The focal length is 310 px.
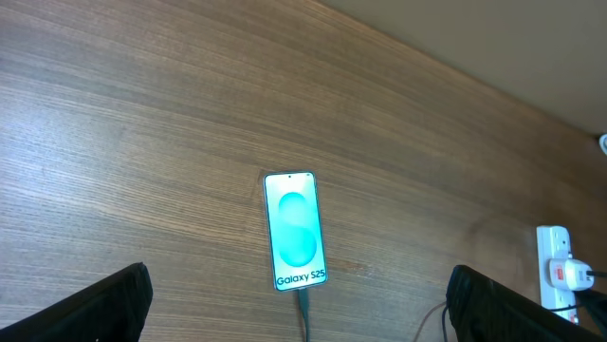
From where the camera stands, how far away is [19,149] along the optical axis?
0.313 meters

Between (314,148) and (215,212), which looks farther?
(314,148)

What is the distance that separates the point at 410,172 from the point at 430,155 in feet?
0.172

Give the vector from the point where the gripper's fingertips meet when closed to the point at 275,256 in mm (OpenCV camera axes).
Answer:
(-35, 72, 287)

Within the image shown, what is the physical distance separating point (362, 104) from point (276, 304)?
307mm

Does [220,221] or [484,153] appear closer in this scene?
[220,221]

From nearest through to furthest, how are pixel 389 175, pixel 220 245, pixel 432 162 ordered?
pixel 220 245 < pixel 389 175 < pixel 432 162

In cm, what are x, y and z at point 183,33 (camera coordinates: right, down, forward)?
(-15.5, -17.8, 39.3)

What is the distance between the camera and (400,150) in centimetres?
48.1

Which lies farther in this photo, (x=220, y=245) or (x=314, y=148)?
(x=314, y=148)

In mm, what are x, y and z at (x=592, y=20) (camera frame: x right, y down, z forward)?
(402, -211, 426)

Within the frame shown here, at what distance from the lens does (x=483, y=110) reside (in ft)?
1.848

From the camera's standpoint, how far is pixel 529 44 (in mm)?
482

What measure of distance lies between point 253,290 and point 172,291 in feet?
0.300

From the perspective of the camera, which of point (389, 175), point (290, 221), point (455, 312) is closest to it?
point (455, 312)

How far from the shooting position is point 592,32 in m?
0.444

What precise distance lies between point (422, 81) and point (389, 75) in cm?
6.8

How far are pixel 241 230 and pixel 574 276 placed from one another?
53.7 cm

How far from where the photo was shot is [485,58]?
1.726 feet

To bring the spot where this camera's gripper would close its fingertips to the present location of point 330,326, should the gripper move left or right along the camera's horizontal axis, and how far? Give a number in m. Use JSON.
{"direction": "right", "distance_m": 0.035}

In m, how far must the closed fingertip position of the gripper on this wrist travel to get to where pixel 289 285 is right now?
0.306

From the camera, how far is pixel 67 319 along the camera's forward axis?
62 millimetres

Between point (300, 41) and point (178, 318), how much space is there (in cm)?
39.5

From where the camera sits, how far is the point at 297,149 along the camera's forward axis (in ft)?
1.379

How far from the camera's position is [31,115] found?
0.322m

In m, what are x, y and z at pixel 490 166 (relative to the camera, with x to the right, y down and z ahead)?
(0.333, -0.009, 0.545)

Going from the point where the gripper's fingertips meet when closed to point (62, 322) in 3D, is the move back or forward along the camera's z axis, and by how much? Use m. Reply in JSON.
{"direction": "back", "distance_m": 0.035}
